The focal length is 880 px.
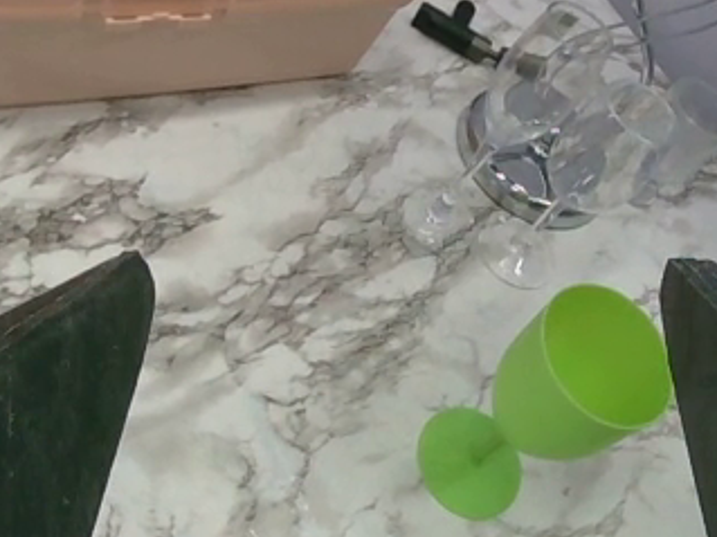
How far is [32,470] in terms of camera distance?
0.370 feet

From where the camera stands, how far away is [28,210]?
0.57 metres

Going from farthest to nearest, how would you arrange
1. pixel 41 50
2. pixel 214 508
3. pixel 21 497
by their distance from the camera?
pixel 41 50 > pixel 214 508 > pixel 21 497

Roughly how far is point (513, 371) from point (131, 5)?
0.31 metres

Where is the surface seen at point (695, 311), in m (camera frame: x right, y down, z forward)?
(0.050, 0.006, 0.128)

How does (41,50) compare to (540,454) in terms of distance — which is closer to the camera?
(540,454)

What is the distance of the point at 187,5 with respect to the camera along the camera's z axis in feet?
1.81

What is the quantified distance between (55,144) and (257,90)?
163 mm

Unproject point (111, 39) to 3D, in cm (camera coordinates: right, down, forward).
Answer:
(-15.7, -14.7, 56.5)

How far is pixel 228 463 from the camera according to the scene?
0.54 meters

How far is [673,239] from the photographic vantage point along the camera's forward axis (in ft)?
2.58

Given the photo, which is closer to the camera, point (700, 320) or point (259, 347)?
point (700, 320)

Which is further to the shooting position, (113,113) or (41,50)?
(113,113)

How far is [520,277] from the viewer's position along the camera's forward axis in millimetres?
693

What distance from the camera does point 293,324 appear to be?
1.964 feet

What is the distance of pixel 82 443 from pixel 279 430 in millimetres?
438

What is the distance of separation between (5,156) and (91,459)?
50.3 cm

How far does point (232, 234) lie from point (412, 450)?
0.19 metres

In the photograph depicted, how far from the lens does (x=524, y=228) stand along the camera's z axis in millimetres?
722

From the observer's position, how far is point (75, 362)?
124mm

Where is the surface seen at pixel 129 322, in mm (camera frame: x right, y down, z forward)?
(-36, 8, 145)

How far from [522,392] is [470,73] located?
413mm

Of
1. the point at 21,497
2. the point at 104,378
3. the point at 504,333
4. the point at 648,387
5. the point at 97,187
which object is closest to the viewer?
the point at 21,497
